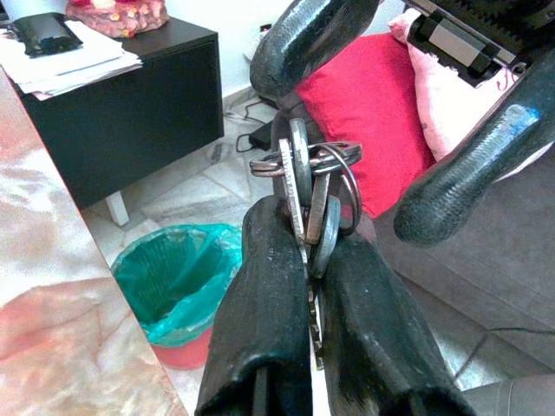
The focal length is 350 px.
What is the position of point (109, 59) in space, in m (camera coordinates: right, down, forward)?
(-0.345, -0.310, 0.705)

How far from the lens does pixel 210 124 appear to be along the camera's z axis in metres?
1.071

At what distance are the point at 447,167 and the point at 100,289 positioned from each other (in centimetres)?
25.0

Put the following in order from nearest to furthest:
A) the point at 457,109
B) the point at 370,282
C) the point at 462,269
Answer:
the point at 370,282, the point at 457,109, the point at 462,269

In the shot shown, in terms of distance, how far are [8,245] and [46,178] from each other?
42mm

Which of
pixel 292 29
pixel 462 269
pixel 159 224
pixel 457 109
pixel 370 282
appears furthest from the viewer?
pixel 159 224

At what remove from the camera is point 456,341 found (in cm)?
80.5

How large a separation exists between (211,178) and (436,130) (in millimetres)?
871

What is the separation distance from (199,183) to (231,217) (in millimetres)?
214

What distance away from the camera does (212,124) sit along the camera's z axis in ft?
3.540

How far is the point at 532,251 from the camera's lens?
610mm

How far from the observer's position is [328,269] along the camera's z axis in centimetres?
7.5

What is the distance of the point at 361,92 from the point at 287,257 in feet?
2.054

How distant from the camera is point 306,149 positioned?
0.284 feet

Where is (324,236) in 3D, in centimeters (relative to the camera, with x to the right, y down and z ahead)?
(1.0, 0.6, 7.6)

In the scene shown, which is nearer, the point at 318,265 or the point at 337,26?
the point at 318,265

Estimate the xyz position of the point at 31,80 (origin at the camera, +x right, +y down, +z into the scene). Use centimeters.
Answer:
(-44.9, -23.9, 62.7)

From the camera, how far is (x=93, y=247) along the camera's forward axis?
23.4cm

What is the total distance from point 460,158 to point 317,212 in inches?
1.63

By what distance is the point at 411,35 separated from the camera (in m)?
0.145

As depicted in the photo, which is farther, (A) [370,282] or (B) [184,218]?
(B) [184,218]

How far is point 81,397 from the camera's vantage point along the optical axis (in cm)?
28.6

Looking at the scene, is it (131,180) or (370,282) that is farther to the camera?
(131,180)
